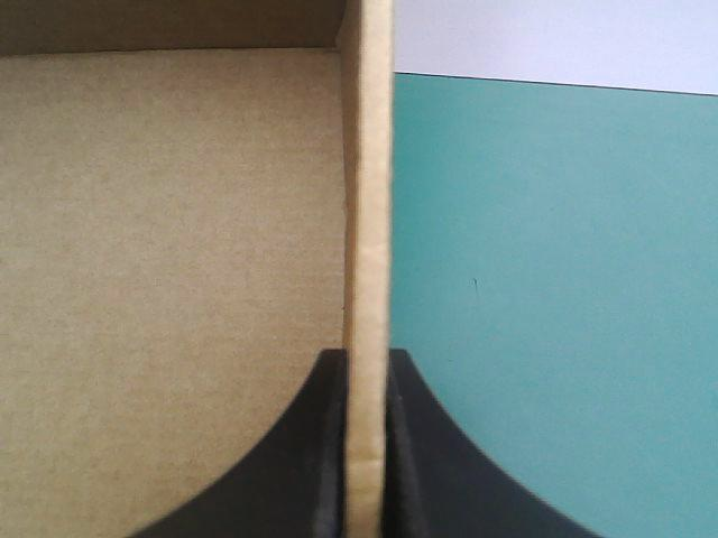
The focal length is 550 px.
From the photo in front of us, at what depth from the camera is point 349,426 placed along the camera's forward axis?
0.295ft

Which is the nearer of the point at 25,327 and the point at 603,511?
the point at 25,327

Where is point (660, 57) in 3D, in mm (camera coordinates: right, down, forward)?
(269, -165, 497)

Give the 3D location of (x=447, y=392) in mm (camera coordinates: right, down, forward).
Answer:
(60, 101, 373)

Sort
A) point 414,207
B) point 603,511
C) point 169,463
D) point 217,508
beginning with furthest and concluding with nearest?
point 414,207
point 603,511
point 169,463
point 217,508

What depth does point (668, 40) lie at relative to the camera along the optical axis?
1.661ft

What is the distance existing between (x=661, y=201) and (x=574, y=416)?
182 millimetres

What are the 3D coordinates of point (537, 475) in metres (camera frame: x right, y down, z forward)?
(0.109, 0.141, 0.338)

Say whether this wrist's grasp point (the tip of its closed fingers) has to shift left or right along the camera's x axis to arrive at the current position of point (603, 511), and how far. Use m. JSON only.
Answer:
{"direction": "right", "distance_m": 0.140}

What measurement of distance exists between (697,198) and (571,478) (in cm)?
23.0

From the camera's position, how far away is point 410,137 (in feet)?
1.642

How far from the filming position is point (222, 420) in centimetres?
16.2

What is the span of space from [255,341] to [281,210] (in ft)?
0.133

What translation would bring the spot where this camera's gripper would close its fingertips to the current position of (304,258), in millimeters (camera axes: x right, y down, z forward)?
(-18, -27, 45)

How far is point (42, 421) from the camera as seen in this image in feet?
0.550

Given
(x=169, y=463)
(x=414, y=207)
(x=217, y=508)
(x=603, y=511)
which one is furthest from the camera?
(x=414, y=207)

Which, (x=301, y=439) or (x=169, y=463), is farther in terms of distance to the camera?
(x=169, y=463)

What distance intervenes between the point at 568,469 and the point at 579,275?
0.441 ft

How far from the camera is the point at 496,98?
0.507 m

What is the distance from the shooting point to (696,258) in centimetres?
39.3

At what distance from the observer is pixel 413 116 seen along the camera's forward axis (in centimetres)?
51.3

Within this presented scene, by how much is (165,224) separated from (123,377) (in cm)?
4.7

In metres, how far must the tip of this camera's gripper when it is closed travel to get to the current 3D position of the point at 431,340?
0.279

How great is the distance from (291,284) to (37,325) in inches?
3.16

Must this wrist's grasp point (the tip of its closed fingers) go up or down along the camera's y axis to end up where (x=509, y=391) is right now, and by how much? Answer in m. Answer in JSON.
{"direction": "down", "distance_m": 0.066}

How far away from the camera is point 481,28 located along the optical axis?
560mm

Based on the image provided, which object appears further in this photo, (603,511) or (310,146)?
(603,511)
